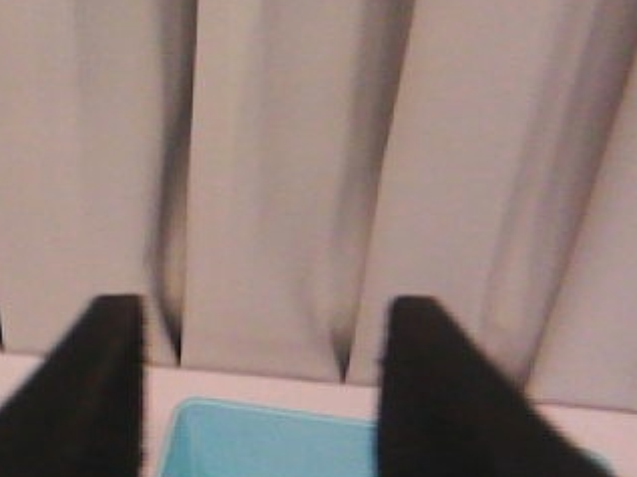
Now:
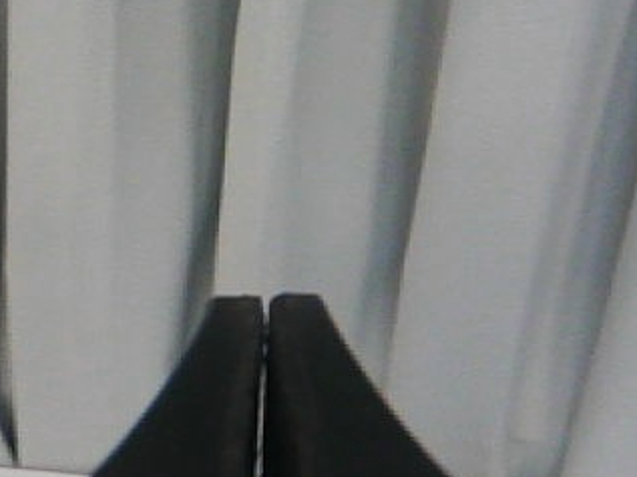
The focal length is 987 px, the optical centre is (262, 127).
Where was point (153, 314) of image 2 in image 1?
[128, 214]
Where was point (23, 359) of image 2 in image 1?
out of view
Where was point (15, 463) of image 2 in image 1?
[0, 348]
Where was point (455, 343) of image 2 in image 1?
[433, 241]
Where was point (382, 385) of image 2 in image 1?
[361, 277]
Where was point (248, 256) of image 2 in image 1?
[221, 161]
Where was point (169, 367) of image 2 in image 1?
[147, 262]
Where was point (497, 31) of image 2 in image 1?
out of view
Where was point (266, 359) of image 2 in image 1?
on the gripper
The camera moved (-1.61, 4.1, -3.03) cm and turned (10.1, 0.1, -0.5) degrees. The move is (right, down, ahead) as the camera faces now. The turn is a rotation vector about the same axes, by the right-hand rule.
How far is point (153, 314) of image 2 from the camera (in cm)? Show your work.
Match in image 1: (128, 214)
Lens distortion: small
With the camera's turn undone = (128, 214) rotated by (-10.1, -0.1, 0.5) degrees = (120, 393)
Shift in y = 393 - 314 = 79 px
Pixels from centre = 393 - 127 = 266 px
Depth = (focal length · move down - pixels from centre · move ahead) / shift = (987 · 4.1 - 266 · (-3.03)) / 79 = (4046.7 - (-805.98)) / 79 = 4852.68 / 79 = 61.4 cm
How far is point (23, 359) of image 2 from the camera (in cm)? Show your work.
Match in image 1: out of view, so can't triangulate
Depth ≈ 64.9 cm
